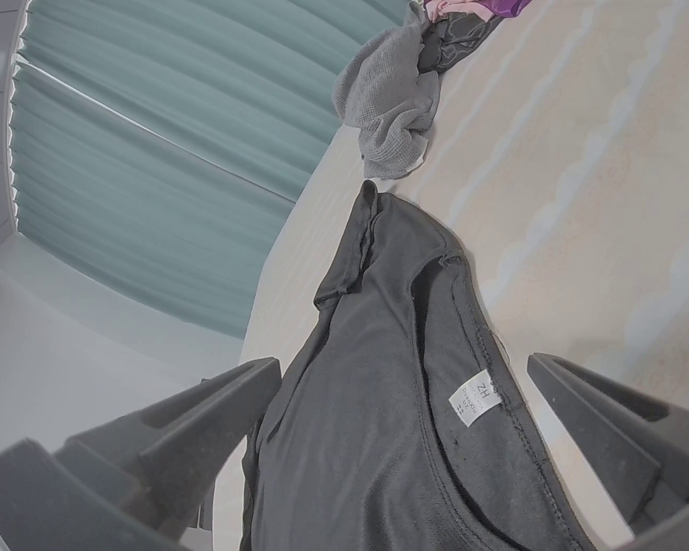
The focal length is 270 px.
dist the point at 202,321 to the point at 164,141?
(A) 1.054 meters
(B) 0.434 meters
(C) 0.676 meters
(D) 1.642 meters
(D)

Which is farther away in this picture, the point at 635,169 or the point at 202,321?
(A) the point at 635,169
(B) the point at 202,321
(B)

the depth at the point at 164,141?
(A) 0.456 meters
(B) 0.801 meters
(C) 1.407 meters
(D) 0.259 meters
(C)

